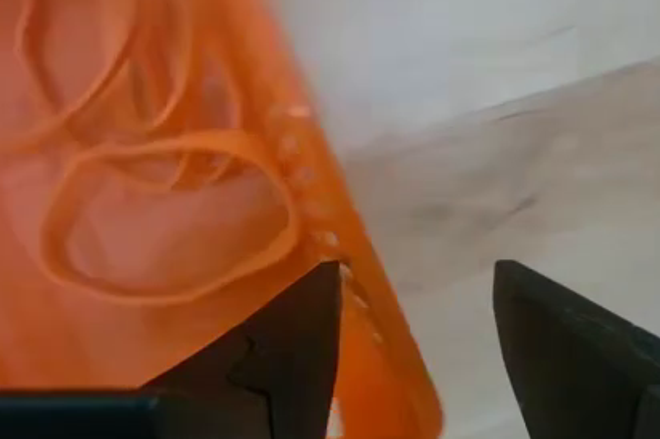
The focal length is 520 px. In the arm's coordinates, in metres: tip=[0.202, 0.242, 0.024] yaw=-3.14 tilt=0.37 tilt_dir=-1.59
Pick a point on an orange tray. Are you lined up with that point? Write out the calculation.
Orange tray: pixel (358, 297)
Where the gripper would land: (411, 262)
Gap right in the picture ≈ -0.015 m
Gap up in the picture ≈ -0.009 m
Picture right, in the arm's axes = (cos(yaw), sin(yaw)) = (cos(-3.14), sin(-3.14)) = (-1.000, -0.002)
Picture up, in the arm's axes = (-sin(yaw), cos(yaw)) = (0.002, -1.000)
Move = gap right × picture right + gap up × picture up = -0.015 × (-1.000, -0.002) + (-0.009) × (0.002, -1.000) = (0.015, 0.009) m
Target = tip + move = (0.202, 0.242) + (0.015, 0.009) = (0.217, 0.251) m
Distance to move = √(0.015² + 0.009²) = 0.017 m
Lined up (within 0.02 m)? 0.017 < 0.02, so yes
